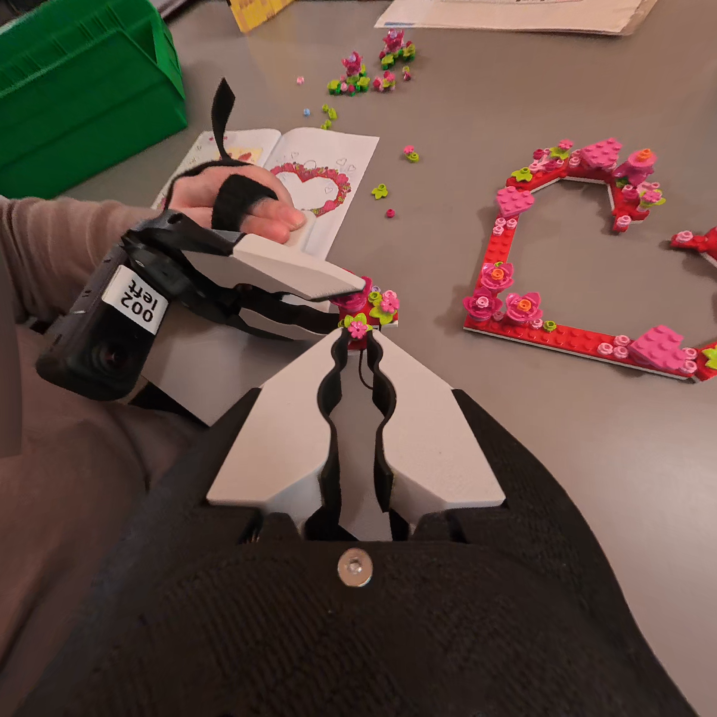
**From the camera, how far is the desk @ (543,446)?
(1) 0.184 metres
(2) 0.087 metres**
(1) 0.184 metres

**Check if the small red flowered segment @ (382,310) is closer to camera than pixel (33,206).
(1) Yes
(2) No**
(1) Yes

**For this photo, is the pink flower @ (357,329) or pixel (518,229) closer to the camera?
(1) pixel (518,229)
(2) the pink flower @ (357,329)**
(2) the pink flower @ (357,329)

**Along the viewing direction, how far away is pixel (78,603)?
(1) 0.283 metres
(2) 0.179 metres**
(2) 0.179 metres

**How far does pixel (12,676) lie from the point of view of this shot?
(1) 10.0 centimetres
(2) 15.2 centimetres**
(2) 15.2 centimetres

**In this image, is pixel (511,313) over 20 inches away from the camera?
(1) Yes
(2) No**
(2) No

